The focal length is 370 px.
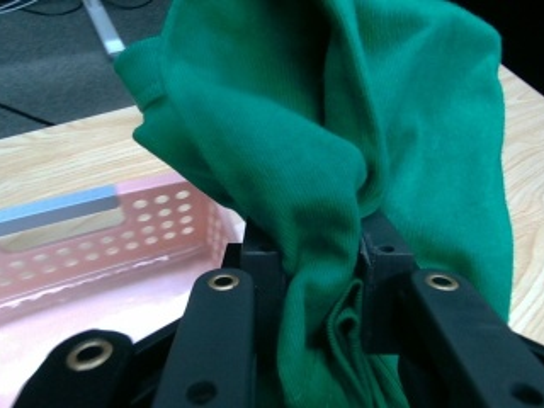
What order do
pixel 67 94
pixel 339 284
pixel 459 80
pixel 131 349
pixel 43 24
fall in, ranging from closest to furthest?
pixel 131 349, pixel 339 284, pixel 459 80, pixel 67 94, pixel 43 24

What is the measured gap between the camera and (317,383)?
86mm

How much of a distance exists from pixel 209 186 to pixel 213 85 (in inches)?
1.05

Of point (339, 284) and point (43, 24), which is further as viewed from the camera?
point (43, 24)

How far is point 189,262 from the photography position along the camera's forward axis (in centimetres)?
31.5

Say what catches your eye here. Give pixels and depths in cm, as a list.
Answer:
- fabric (322,153): 8.4 cm
- basket wall (84,237): 26.4 cm

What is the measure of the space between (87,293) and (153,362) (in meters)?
0.259

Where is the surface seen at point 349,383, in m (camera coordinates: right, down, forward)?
(0.018, 0.042, 0.087)

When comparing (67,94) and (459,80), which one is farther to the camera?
(67,94)

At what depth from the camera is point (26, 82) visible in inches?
50.77

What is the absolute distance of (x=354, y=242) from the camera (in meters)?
0.083

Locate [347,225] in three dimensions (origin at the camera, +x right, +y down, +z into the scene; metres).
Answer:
(0.017, 0.005, 0.082)

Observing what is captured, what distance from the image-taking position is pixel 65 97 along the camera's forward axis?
1270 millimetres

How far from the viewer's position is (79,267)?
28.7cm

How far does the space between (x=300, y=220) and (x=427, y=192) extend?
0.044 meters

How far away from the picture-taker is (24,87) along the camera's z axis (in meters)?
1.275

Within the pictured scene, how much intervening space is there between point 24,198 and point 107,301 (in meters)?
0.132

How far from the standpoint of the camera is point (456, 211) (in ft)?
0.337
